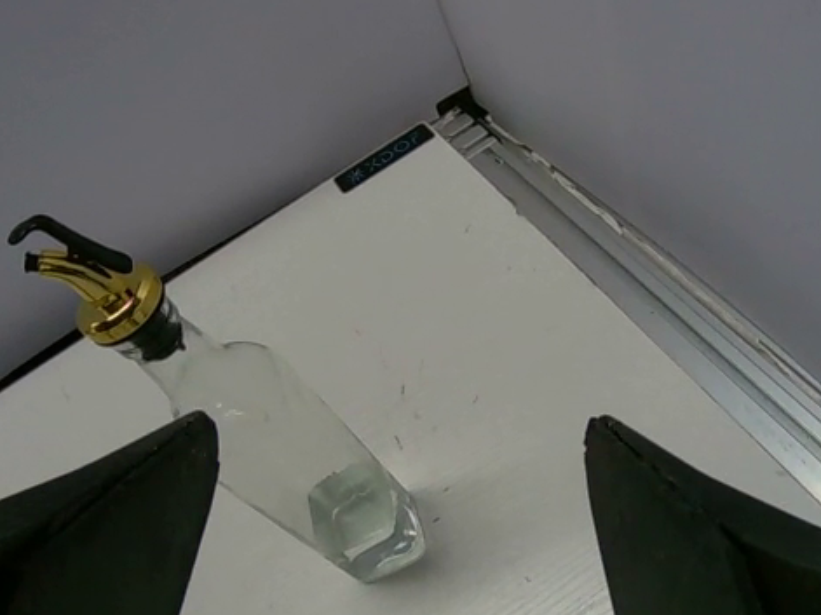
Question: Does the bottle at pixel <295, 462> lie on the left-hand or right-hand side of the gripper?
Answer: Left

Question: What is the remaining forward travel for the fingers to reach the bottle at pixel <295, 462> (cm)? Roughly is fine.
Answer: Roughly 9 centimetres

